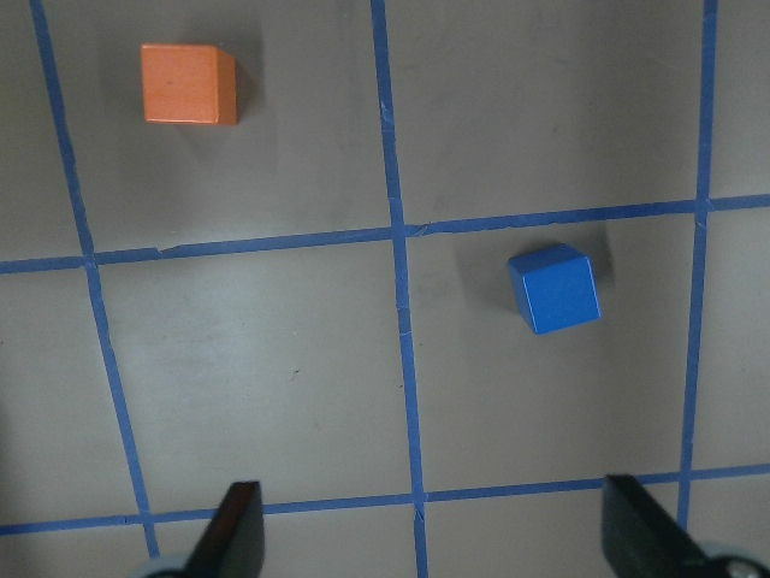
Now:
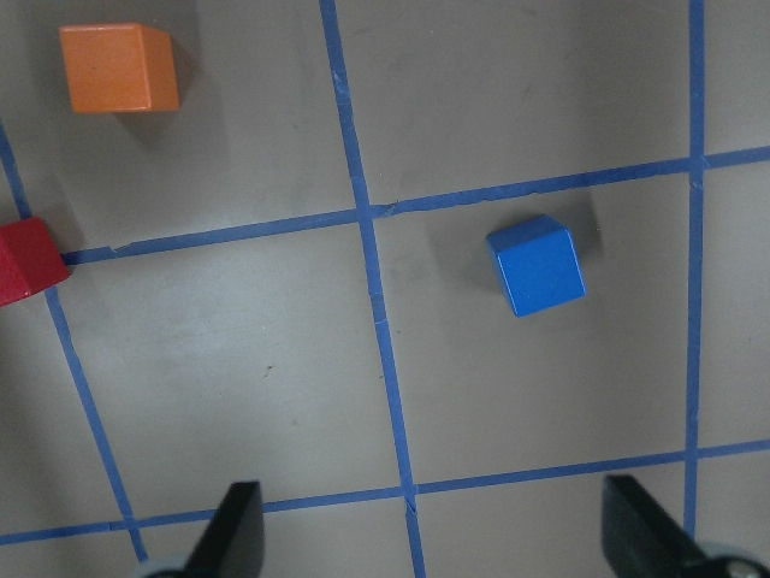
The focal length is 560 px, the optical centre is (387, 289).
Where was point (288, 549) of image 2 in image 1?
[297, 551]
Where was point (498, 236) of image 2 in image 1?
[520, 260]
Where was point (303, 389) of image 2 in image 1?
[327, 394]
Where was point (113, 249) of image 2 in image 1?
[159, 251]
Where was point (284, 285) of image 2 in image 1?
[318, 294]
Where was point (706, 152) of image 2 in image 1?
[711, 196]
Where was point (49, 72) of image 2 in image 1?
[118, 83]
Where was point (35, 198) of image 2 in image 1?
[91, 197]
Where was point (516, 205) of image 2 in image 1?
[538, 233]
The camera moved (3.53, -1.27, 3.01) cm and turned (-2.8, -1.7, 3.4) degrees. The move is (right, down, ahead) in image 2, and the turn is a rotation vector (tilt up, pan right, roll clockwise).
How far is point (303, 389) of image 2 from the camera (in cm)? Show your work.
Same point in image 1: (327, 394)
Lens distortion: small
Without the rotation = (327, 394) rotated by (2.8, 1.7, -3.4) degrees = (350, 369)
Shift in x = 350 − 303 = 47 px
Pixels from centre = 350 − 387 = -37 px
Depth = (focal length × move right − pixels from centre × move ahead) / shift = (560 × 3.53 − (-37) × 3.01) / 47 = (1976.8 − (-111.37)) / 47 = 2088.17 / 47 = 44.4 cm
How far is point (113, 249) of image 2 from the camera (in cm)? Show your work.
Same point in image 1: (159, 251)
Lens distortion: small
Without the rotation = (159, 251) rotated by (2.8, 1.7, -3.4) degrees = (175, 237)
Shift in x = 175 − 113 = 62 px
Pixels from centre = 175 − 387 = -212 px
Depth = (focal length × move right − pixels from centre × move ahead) / shift = (560 × 3.53 − (-212) × 3.01) / 62 = (1976.8 − (-638.12)) / 62 = 2614.92 / 62 = 42.2 cm
